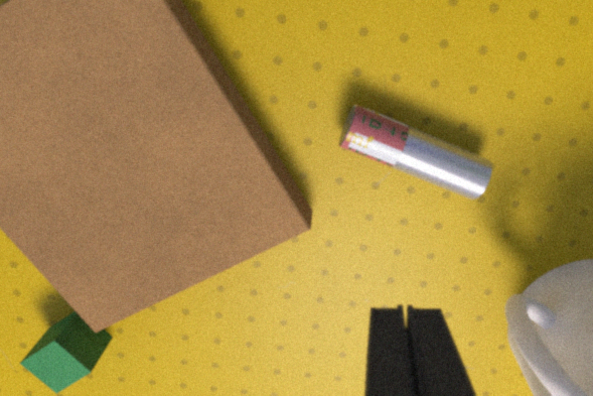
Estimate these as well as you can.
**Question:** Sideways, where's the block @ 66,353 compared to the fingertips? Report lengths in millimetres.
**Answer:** Left by 158mm

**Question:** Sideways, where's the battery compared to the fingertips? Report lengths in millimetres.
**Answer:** Right by 16mm

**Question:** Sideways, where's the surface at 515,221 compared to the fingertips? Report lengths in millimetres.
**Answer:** Right by 74mm

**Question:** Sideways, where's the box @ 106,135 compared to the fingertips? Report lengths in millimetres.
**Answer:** Left by 120mm

